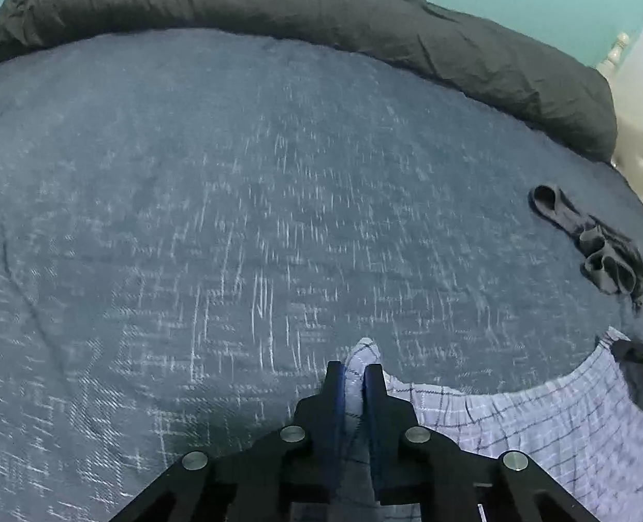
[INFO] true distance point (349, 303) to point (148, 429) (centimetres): 11.9
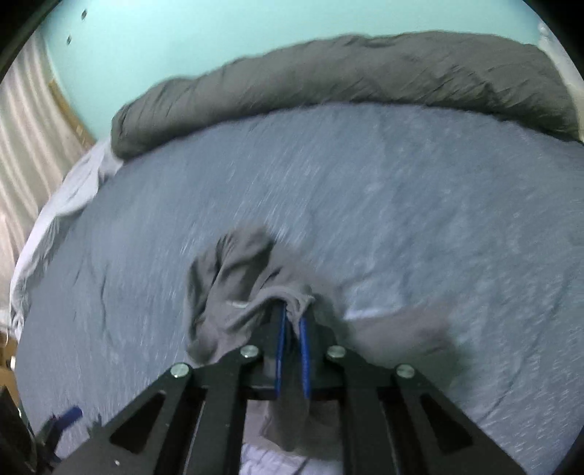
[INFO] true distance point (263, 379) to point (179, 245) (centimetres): 31.1
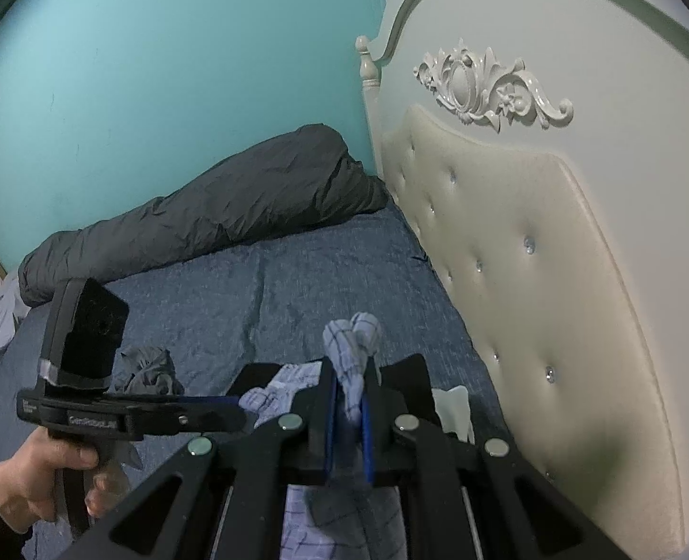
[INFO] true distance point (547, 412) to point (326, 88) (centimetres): 109.9
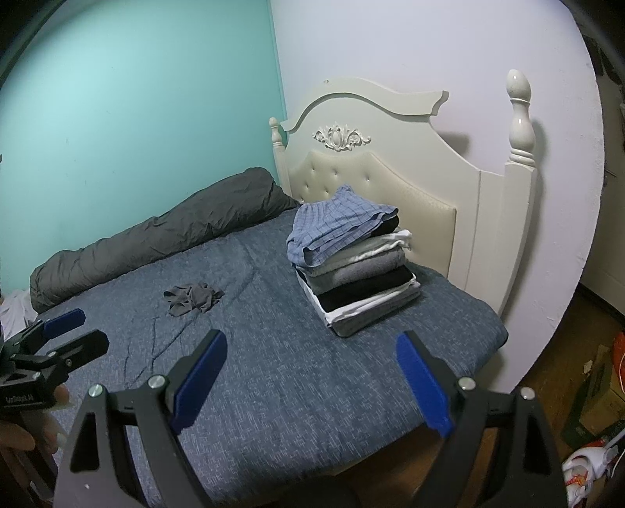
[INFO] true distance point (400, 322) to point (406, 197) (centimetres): 37.2
